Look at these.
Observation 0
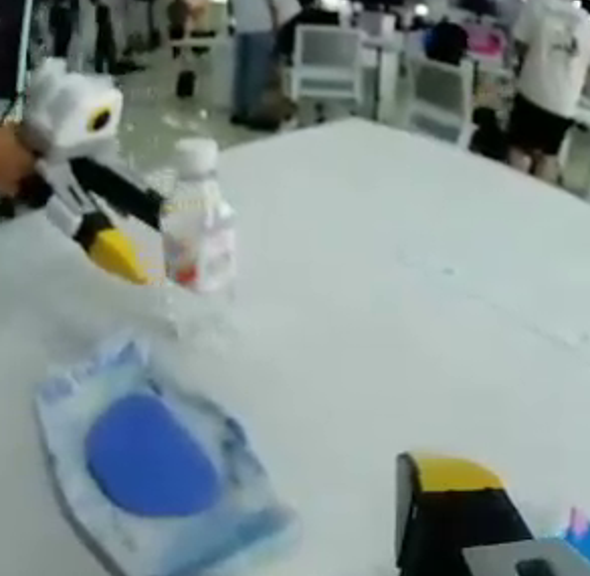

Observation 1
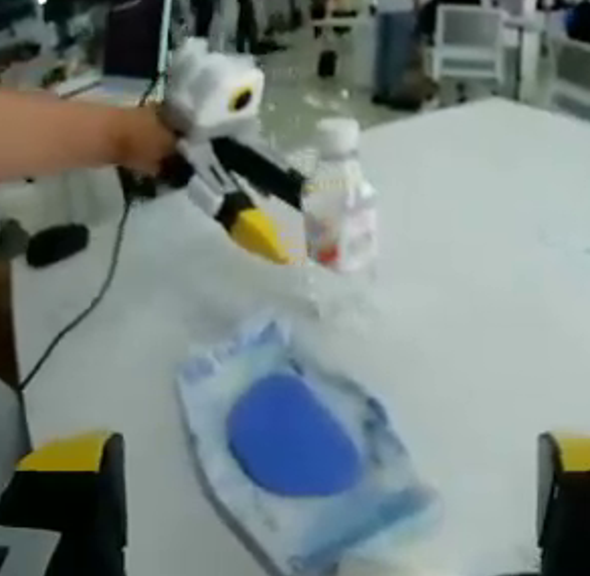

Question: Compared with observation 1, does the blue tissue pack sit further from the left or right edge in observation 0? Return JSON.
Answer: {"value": "right"}

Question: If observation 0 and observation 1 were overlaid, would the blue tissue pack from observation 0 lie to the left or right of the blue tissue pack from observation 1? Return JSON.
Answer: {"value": "left"}

